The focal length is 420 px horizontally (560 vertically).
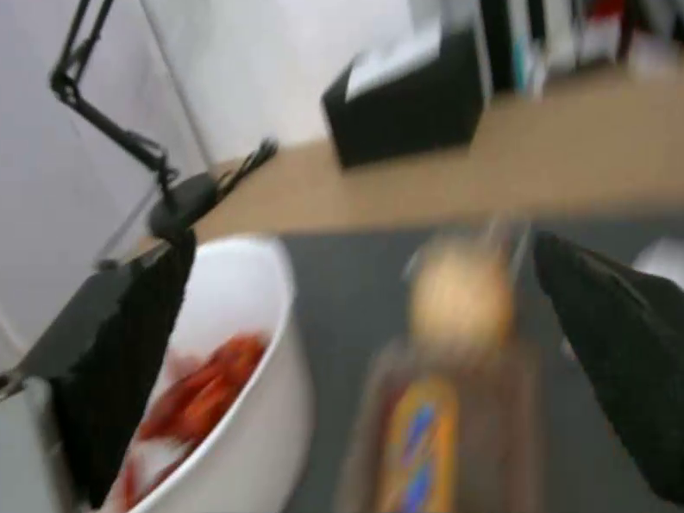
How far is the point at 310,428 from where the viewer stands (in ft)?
1.058

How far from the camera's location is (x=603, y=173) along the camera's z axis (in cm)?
41.3

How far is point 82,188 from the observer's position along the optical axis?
88.2 centimetres

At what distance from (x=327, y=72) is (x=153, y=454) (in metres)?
0.534

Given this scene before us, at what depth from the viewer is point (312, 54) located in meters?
0.716

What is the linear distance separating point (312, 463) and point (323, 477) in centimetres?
1.3

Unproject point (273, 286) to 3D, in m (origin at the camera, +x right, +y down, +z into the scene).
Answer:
(-0.057, 0.018, 0.350)

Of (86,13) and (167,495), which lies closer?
(167,495)

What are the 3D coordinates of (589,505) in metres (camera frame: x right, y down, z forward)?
(0.132, 0.100, 0.228)

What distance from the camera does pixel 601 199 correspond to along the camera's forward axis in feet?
1.276

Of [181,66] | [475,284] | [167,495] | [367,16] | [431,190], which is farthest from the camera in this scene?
[181,66]

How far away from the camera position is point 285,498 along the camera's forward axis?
28.7 cm

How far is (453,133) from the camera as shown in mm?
541

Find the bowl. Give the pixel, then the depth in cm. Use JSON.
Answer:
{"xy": [272, 441], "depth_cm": 26.1}

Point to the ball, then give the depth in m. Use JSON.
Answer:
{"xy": [460, 298], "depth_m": 0.296}

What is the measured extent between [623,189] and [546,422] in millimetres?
216

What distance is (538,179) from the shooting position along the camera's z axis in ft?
1.464

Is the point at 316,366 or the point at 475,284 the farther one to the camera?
the point at 316,366

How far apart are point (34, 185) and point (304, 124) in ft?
1.804
